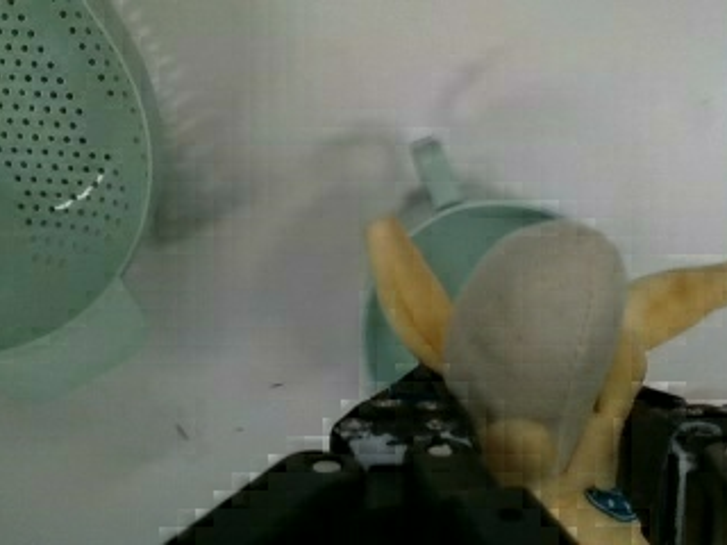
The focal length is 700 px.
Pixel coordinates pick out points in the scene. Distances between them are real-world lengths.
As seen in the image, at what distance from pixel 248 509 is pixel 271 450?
0.271m

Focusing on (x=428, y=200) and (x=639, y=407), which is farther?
(x=428, y=200)

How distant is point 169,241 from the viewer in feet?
1.231

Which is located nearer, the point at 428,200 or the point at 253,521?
the point at 253,521

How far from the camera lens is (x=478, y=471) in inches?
4.22

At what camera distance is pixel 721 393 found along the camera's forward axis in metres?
0.362

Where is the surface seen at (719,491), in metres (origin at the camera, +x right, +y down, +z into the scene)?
(0.056, 0.034, 0.110)

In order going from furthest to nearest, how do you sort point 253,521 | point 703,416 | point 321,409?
point 321,409
point 703,416
point 253,521

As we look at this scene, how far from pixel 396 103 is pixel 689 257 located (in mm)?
177

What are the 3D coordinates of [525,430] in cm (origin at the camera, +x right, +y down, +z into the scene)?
(3.1, 3.1, 13.6)

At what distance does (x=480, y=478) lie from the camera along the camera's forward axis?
0.341ft

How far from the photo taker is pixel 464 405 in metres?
0.146

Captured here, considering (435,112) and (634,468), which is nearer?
(634,468)

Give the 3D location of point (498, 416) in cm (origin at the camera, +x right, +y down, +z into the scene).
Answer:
(2.7, 2.9, 13.9)

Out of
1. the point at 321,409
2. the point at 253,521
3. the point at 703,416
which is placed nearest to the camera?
the point at 253,521

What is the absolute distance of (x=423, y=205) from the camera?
376 mm

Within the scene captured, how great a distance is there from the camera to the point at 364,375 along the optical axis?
1.195 feet

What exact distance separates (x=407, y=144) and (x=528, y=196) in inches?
2.79

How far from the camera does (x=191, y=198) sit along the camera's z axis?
378 mm

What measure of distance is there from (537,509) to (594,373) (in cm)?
6.0

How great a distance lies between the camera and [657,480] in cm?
13.2

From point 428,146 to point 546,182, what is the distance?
66mm
